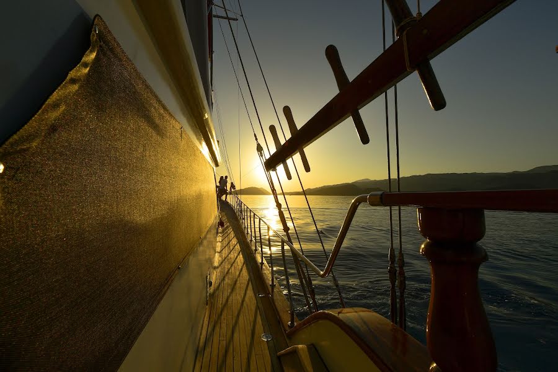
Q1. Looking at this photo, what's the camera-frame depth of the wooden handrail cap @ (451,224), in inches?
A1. Roughly 20.8 inches.

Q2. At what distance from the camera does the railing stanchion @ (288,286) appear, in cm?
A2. Estimated at 197.9 centimetres.

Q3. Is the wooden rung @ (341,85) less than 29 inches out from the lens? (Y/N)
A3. N

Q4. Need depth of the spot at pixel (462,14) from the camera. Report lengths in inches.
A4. Looks like 27.4 inches.

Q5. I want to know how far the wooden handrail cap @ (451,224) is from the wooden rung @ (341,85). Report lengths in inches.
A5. About 27.2 inches.

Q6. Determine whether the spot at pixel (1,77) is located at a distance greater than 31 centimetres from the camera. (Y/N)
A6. Y

